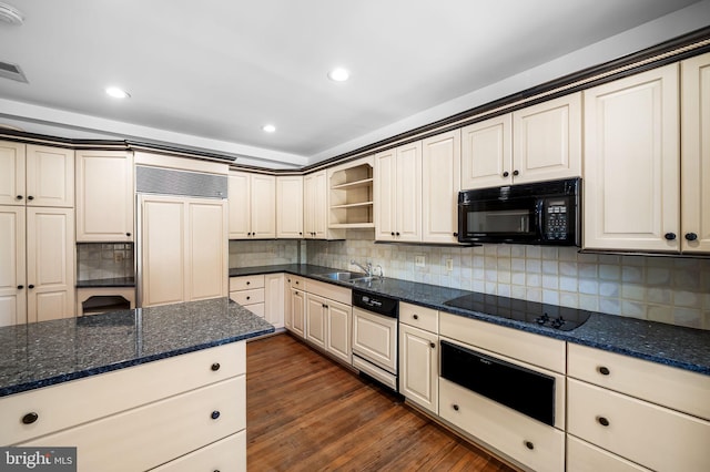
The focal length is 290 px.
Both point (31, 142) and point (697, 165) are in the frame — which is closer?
point (697, 165)

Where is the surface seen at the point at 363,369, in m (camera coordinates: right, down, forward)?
(0.08, 1.27, 2.80)

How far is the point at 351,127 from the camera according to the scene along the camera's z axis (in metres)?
3.46

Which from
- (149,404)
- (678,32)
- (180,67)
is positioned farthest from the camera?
(180,67)

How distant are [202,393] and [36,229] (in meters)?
2.61

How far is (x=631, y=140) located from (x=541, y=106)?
0.52 metres

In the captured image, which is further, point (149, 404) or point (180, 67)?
point (180, 67)

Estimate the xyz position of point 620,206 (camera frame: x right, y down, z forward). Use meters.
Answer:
(1.41, -0.16, 1.57)

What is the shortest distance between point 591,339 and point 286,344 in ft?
10.5

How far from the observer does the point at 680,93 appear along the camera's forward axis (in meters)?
1.39

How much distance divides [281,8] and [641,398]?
2618 millimetres

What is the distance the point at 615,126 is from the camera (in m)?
1.58

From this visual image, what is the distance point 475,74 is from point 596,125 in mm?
982

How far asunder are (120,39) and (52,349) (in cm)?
181

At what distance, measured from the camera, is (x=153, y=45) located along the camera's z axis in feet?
6.21

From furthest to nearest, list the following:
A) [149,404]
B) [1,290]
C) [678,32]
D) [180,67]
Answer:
[1,290]
[180,67]
[678,32]
[149,404]

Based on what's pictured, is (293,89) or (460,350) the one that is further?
(293,89)

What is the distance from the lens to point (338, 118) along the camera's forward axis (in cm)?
313

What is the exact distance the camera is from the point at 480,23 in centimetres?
170

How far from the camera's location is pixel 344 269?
4.01 m

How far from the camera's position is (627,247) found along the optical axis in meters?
1.55

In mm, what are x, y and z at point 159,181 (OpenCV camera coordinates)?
(-2015, -565, 3035)

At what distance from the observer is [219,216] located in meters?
3.38
